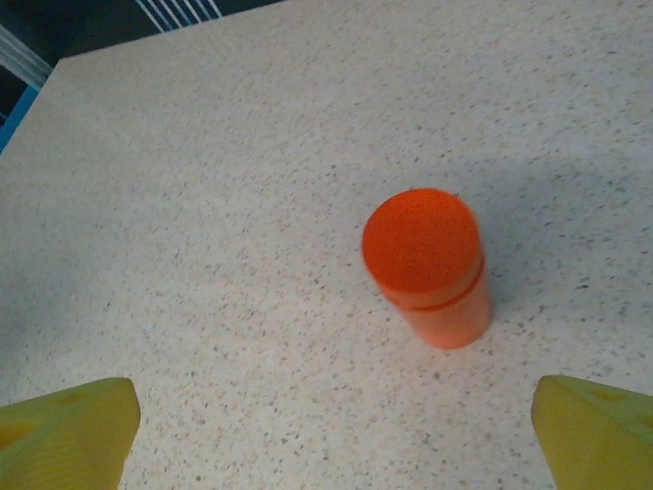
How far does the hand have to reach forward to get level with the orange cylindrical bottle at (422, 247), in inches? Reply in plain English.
In the gripper's forward direction, the gap from the tips to the orange cylindrical bottle at (422, 247) measures 3.2 inches.
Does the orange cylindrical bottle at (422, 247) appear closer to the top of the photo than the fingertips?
Yes.
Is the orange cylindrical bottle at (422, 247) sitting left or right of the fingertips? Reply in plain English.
The lateral correction needed for the orange cylindrical bottle at (422, 247) is to the right.
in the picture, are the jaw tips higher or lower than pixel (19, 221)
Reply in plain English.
The jaw tips are lower in the picture.
